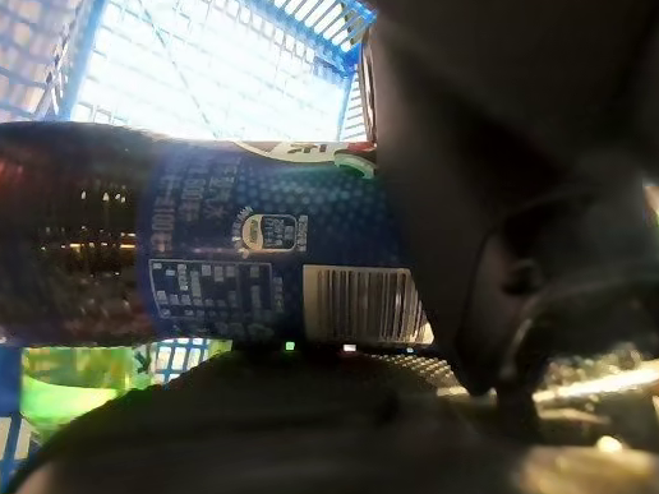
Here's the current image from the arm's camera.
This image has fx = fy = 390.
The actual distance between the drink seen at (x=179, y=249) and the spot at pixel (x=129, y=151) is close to 2.3 centimetres.
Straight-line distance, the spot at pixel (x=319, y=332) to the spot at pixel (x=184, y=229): 3.1 centimetres.
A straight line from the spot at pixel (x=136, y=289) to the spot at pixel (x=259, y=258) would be 2.4 centimetres long.
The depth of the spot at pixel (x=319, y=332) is 7.4 centimetres.
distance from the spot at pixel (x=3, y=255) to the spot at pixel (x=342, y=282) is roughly 6.0 centimetres
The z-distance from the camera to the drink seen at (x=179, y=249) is 6.9 centimetres.
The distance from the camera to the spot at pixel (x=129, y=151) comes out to 7.6 centimetres.
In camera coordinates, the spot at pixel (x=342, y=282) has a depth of 6.9 centimetres.
